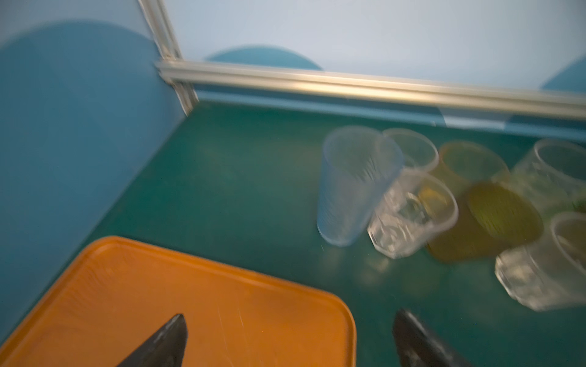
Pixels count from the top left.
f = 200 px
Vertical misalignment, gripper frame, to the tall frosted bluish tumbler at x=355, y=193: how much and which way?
up: 0.4cm
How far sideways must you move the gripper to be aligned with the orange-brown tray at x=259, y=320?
left: 3.4cm
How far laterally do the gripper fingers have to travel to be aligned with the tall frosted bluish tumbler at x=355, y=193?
right: 6.7cm
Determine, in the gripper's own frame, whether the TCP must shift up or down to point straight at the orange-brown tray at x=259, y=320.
down
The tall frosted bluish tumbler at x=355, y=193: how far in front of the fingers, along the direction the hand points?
about 12.2cm
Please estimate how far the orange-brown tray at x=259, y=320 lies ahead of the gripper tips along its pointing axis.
about 10.1cm
